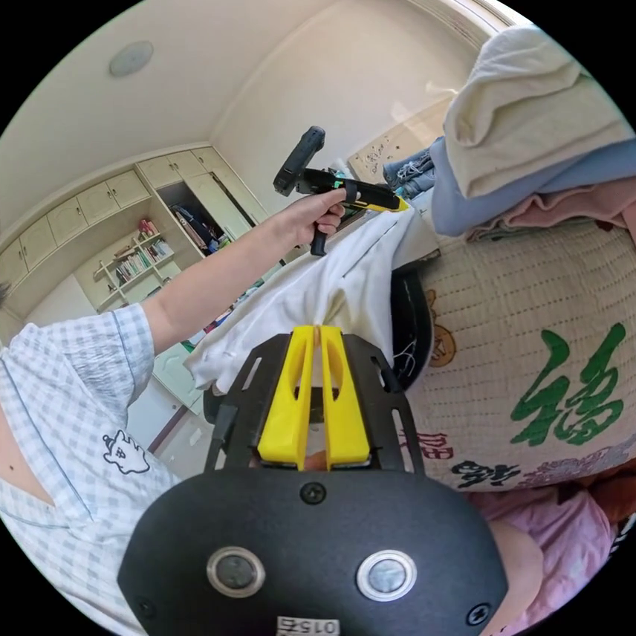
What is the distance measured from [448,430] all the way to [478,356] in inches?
3.43

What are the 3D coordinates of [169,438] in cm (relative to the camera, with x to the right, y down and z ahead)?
(-181.1, 143.6, 189.5)

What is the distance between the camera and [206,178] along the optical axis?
238.6 cm

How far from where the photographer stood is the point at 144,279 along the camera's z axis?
2.151m

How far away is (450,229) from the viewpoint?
15.2cm

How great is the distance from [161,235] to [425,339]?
3292 mm

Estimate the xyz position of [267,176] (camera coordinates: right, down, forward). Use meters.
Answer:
(-0.722, -2.083, 2.646)

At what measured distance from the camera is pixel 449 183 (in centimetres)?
12.8

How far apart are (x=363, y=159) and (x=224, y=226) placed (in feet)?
6.276

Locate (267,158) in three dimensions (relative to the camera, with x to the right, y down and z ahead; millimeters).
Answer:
(-712, -2287, 2470)

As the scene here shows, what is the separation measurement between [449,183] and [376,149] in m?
2.529

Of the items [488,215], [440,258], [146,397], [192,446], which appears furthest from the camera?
[146,397]

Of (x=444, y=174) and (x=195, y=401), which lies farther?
(x=195, y=401)

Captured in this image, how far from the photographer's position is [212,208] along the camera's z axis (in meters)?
2.401

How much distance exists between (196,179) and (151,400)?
3007mm

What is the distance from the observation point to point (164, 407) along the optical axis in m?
2.105

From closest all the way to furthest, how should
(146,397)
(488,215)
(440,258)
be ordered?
(488,215) < (440,258) < (146,397)

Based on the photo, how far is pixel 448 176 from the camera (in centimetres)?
12.6

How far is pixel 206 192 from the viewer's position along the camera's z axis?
2.370 m

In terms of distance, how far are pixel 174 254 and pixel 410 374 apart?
316.4 cm

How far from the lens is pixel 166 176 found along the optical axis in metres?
1.973
